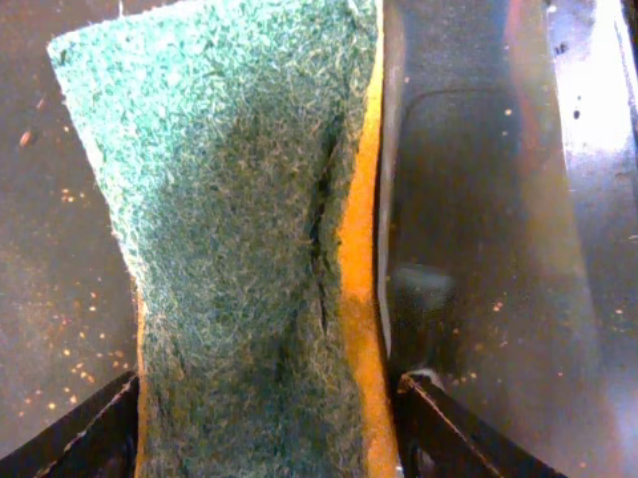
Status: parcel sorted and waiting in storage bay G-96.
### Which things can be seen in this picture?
A sponge, dark gripper fingers, a dark shiny surface

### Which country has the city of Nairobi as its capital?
Nairobi is the capital of Kenya.

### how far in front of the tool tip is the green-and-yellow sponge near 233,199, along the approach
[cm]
About 1.0cm along the axis.

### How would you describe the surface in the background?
It is a dark, shiny surface with small specks and bright reflections on it.

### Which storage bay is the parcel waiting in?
The parcel is waiting in storage bay G-96.

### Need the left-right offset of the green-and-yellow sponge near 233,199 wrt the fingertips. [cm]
Estimate: 0.7cm left.

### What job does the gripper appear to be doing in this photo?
It seems to be gripping a sponge, perhaps to wipe a dark, speckled surface.

